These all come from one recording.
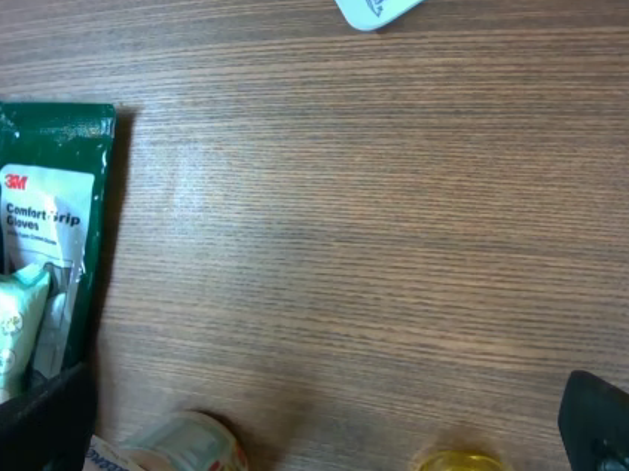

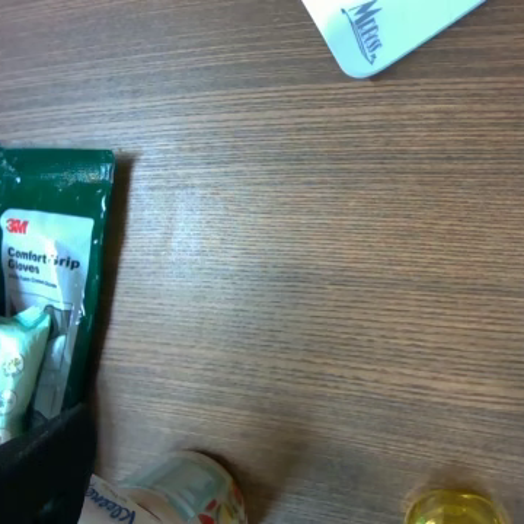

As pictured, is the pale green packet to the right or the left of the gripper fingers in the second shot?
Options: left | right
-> left
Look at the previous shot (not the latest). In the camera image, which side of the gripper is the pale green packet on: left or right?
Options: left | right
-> left
